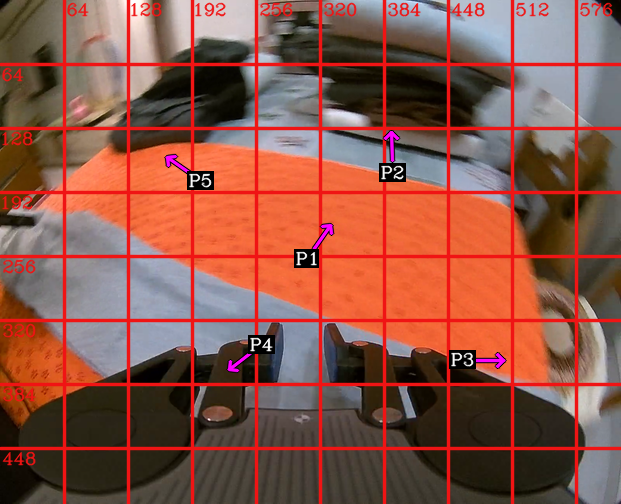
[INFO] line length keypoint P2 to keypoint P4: 43.7 cm
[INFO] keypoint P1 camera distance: 30.1 cm
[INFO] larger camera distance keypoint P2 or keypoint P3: keypoint P2
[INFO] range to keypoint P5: 42.3 cm
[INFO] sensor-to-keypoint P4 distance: 7.7 cm
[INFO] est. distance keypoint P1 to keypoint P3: 21.6 cm
